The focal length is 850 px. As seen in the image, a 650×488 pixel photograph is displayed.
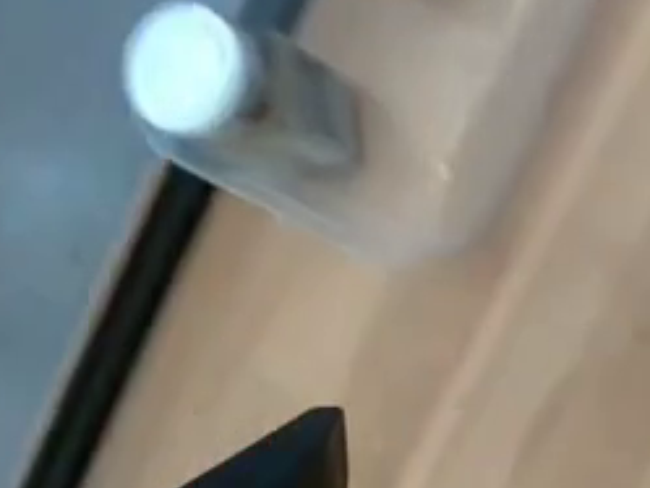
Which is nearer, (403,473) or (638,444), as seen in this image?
(638,444)

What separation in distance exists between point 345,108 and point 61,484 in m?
0.234

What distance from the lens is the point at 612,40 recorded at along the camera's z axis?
0.355 m

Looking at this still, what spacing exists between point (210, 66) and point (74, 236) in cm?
122.4

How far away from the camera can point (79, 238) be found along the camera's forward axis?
1.466m

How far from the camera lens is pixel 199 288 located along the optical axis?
426mm

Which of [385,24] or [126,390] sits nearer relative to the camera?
[385,24]

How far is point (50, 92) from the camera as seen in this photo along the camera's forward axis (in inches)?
59.26

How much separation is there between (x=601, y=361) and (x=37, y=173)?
1.306 metres

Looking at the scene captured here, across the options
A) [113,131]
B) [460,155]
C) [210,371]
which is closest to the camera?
[460,155]

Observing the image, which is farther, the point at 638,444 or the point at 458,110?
the point at 458,110

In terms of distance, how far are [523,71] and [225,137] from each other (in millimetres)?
139

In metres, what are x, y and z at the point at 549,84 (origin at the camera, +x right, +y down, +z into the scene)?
(0.099, -0.070, 0.364)

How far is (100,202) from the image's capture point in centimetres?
145.5

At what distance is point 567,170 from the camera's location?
0.359 metres

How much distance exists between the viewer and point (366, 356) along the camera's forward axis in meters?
0.390

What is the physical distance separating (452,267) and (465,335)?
0.031 metres

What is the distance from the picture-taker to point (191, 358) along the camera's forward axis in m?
0.425

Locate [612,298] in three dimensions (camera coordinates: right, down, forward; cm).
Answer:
(12.3, 2.3, 34.7)

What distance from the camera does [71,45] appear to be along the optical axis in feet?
4.912

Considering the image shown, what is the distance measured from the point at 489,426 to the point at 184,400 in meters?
0.153

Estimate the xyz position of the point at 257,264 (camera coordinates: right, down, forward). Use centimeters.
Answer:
(-3.0, 1.1, 41.5)

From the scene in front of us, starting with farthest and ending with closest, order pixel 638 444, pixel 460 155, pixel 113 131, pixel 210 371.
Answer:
pixel 113 131
pixel 210 371
pixel 460 155
pixel 638 444
